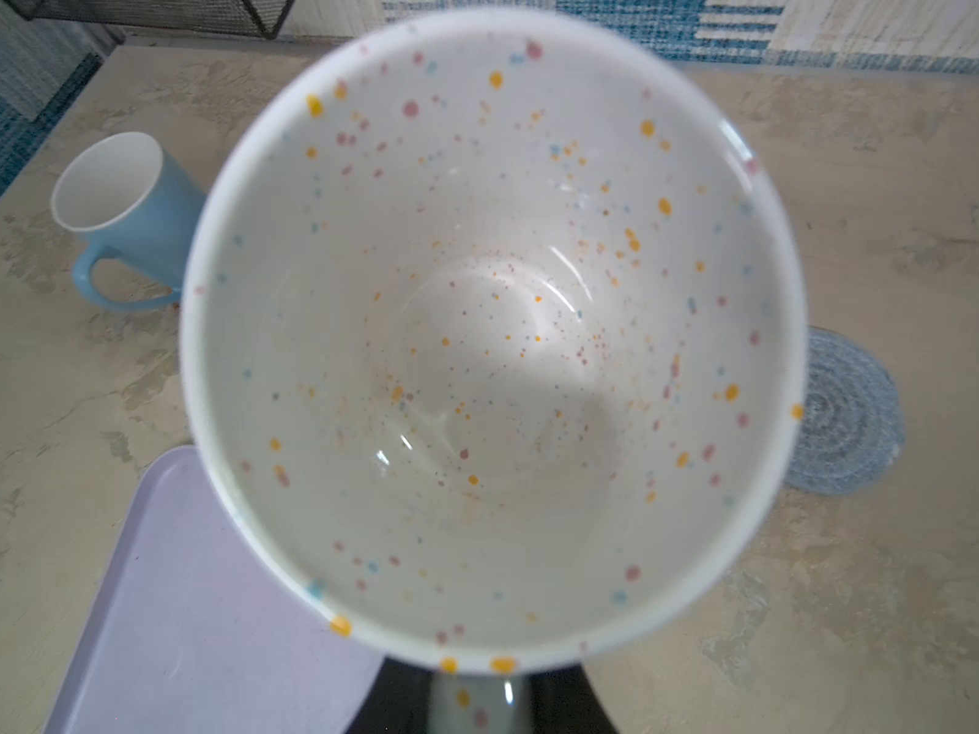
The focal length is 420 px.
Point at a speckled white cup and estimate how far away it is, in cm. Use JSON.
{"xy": [492, 317], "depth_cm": 11.9}
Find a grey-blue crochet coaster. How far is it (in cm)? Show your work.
Location: (851, 426)
Opposite edges: (839, 493), (862, 349)
Apparent size = sqrt((862 - 839)^2 + (493 - 349)^2) = 146 px
Physical size: about 9.6 cm
Depth = focal length * physical size / apparent size = 420 * 9.6 / 146 = 27.6 cm
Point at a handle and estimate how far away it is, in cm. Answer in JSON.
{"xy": [96, 253], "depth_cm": 28.3}
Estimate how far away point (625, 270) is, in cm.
9.1
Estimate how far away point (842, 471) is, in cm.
25.7
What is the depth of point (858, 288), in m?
0.302
